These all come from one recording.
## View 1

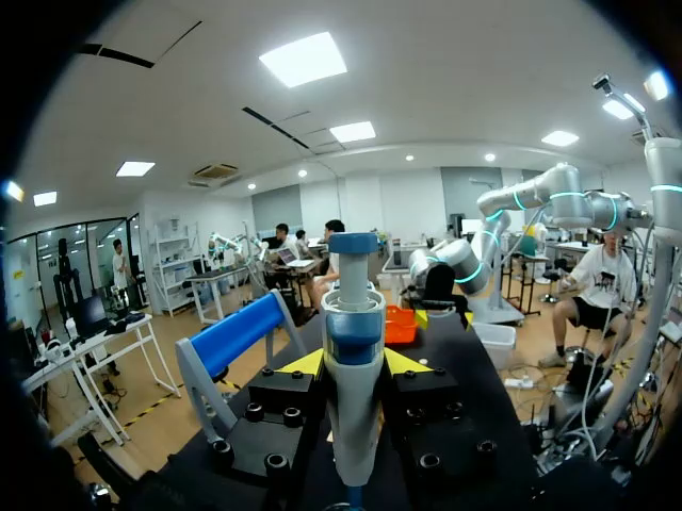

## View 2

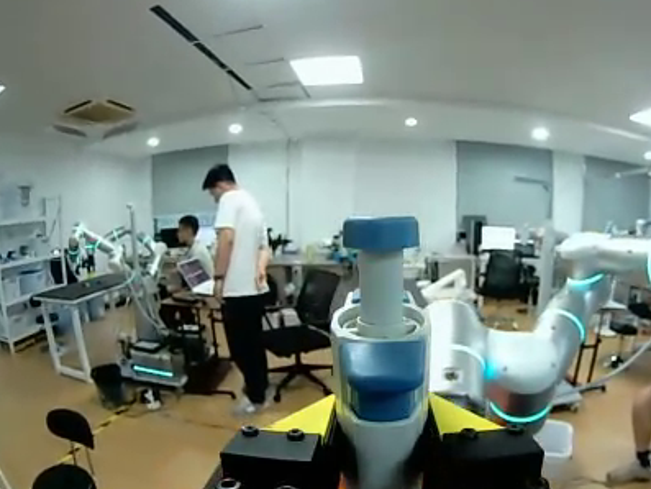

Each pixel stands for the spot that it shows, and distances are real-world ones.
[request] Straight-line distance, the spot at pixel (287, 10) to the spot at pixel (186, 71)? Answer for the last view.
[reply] Around 1.27 metres.
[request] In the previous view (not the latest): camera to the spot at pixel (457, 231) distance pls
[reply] Around 5.04 metres.
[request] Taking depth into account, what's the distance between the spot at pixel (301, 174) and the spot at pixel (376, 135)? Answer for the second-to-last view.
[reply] Around 2.25 metres.
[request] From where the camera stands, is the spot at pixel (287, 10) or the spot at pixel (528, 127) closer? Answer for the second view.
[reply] The spot at pixel (287, 10).
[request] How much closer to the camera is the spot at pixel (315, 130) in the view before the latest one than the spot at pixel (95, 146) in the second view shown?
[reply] 1.45 metres.
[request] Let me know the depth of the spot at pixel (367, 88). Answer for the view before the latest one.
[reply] Around 1.81 metres.
